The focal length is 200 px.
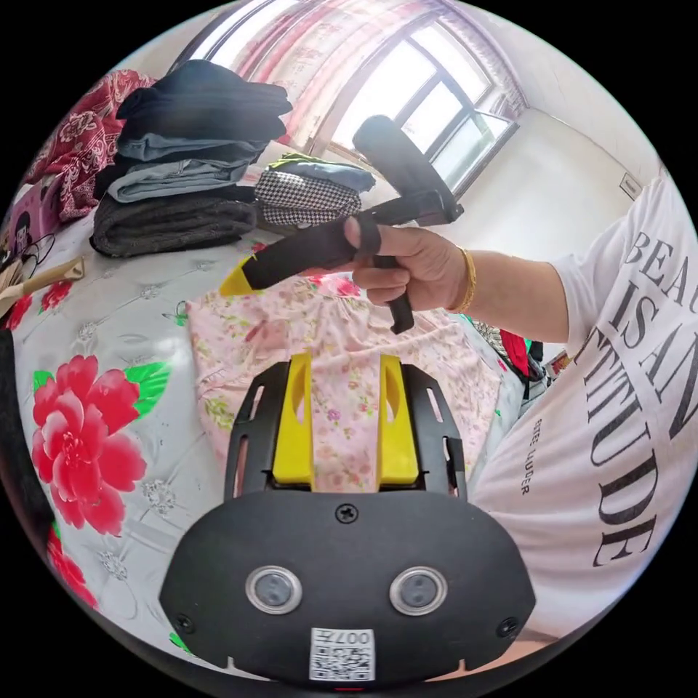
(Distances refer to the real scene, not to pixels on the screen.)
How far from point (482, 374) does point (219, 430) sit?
0.660 metres

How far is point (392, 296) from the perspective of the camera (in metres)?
0.169

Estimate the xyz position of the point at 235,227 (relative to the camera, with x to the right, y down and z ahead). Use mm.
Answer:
(-247, -275, 346)

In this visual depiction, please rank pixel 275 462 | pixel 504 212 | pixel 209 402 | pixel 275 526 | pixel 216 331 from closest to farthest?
pixel 275 526, pixel 275 462, pixel 209 402, pixel 216 331, pixel 504 212

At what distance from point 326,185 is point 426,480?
0.584 meters

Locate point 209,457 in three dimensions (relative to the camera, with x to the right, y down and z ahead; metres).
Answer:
(-0.135, 0.097, 0.153)

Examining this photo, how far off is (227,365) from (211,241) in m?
0.298

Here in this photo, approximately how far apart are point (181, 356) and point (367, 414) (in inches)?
9.95

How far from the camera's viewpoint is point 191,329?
21.8cm

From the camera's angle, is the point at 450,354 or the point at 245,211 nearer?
the point at 245,211

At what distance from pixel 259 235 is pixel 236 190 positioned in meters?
0.137

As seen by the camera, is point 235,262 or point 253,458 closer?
point 253,458

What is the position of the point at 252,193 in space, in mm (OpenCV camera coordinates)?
(-235, -390, 364)

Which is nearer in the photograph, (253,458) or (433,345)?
(253,458)

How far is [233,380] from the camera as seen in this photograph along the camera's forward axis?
214mm

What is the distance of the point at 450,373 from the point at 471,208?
223.8cm

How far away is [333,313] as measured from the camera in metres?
0.366

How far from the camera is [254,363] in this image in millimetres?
242

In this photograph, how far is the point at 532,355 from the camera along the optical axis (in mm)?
888

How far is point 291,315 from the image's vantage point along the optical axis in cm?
32.8

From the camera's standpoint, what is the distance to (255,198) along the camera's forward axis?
0.372 meters

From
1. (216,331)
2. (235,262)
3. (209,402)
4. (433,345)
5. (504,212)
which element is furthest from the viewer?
(504,212)

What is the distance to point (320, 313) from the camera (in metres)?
0.364
